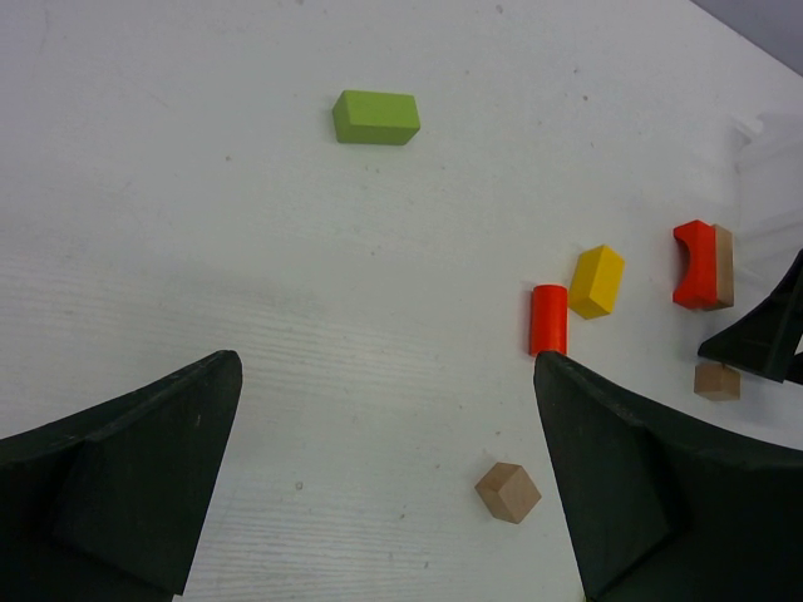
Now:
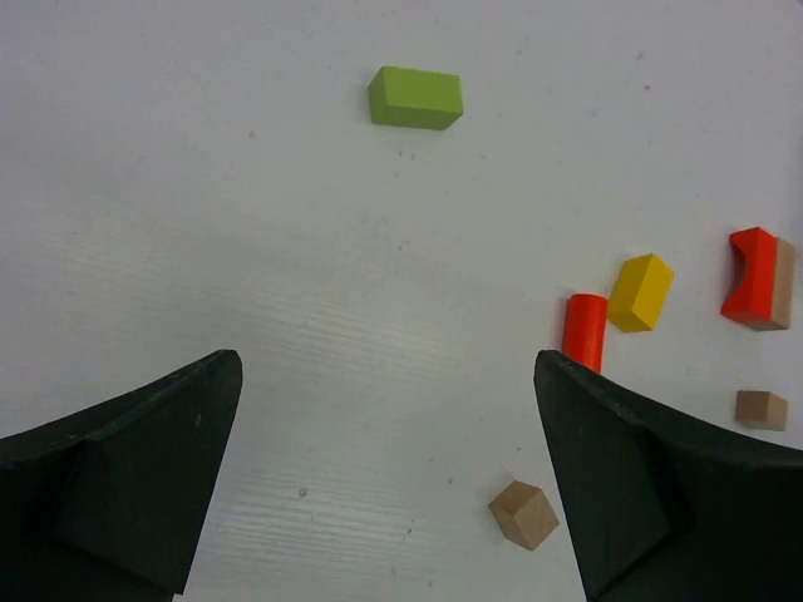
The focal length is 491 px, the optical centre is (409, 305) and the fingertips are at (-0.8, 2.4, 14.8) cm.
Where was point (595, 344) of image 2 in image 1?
[559, 331]
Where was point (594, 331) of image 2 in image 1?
[557, 319]
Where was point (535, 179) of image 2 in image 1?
[491, 184]
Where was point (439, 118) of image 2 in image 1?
[399, 134]
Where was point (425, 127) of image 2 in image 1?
[387, 143]
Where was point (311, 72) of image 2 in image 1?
[279, 99]
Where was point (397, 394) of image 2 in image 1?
[380, 388]
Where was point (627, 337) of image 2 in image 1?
[589, 323]
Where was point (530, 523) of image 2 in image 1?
[513, 498]
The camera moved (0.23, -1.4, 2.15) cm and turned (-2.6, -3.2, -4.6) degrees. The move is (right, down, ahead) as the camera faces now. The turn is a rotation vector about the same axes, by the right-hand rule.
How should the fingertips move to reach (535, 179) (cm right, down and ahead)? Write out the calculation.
Match in image 1: (491, 184)
Lens distortion: small
Without the rotation = (491, 184) rotated by (2.6, 3.2, 4.6) degrees = (531, 167)
Disparity in y = 167 - 179 = -12 px
Pixels from centre = 167 - 305 = -138 px
Depth = (focal length * move down - pixels from centre * move ahead) / disparity = (491 * (-1.4) - (-138) * 2.15) / (-12) = (-687.4 - (-296.7)) / (-12) = -390.7 / (-12) = 32.6 cm
Right of the camera = (x - centre x) * depth / focal length = (535 - 409) * 32.6 / 491 = 8.4 cm
Down from the camera = (y - centre y) * depth / focal length = (179 - 305) * 32.6 / 491 = -8.4 cm
From the fingertips = (right, down, depth) - fingertips = (8.4, -8.4, 32.6) - (-0.8, 2.4, 14.8) = (9.2, -10.8, 17.8) cm
Would the fingertips close on that exact spot? no
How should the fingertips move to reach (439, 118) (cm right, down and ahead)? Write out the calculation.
Match in image 1: (399, 134)
Lens distortion: small
Without the rotation = (399, 134) rotated by (2.6, 3.2, 4.6) degrees = (441, 109)
Disparity in y = 109 - 118 = -9 px, too small to triangulate
Depth: about 28.7 cm
Right of the camera = (x - centre x) * depth / focal length = (439 - 409) * 28.7 / 491 = 1.8 cm
Down from the camera = (y - centre y) * depth / focal length = (118 - 305) * 28.7 / 491 = -10.9 cm
From the fingertips = (right, down, depth) - fingertips = (1.8, -10.9, 28.7) - (-0.8, 2.4, 14.8) = (2.6, -13.3, 13.9) cm
Would the fingertips close on that exact spot? no
